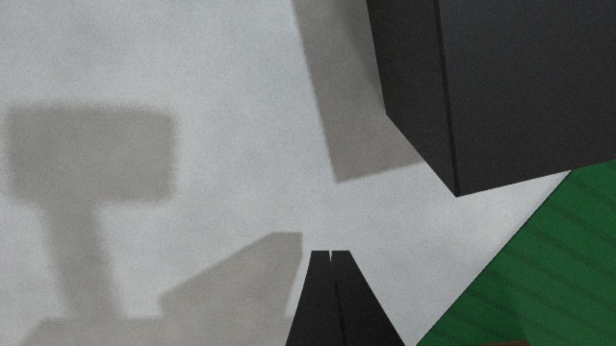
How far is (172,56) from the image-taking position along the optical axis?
15.6cm

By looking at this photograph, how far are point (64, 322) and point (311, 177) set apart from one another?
0.455ft

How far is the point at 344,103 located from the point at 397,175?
0.131 feet

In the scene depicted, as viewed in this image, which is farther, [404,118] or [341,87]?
[341,87]

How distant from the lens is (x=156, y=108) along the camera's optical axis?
16.4 centimetres

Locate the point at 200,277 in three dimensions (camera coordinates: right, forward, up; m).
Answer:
(-0.050, 0.196, -0.048)

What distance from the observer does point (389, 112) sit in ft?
0.528

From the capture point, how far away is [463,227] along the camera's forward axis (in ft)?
0.633

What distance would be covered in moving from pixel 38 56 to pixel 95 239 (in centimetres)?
7.9

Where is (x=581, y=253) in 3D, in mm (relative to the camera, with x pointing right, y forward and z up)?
(130, 201, -38)

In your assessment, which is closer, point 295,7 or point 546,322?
point 295,7

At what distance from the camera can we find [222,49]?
0.157 m

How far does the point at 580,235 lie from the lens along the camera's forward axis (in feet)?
0.646

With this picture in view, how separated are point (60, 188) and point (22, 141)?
0.075ft

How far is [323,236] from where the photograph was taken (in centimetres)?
19.1

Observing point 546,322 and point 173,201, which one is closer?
point 173,201

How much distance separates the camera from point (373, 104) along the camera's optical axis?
0.551 ft
